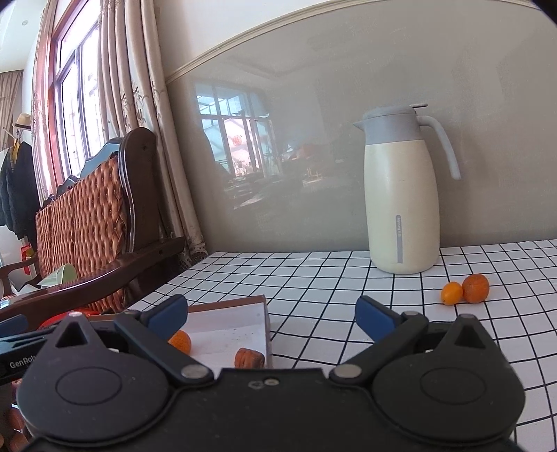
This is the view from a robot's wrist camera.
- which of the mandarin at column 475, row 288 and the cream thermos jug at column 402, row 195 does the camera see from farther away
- the cream thermos jug
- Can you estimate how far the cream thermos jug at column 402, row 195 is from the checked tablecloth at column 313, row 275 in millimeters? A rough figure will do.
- about 214mm
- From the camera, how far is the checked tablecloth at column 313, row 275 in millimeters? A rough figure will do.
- about 472mm
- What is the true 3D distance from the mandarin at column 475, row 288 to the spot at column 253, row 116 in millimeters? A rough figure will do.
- about 571mm
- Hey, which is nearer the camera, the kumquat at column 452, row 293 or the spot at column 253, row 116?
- the kumquat at column 452, row 293
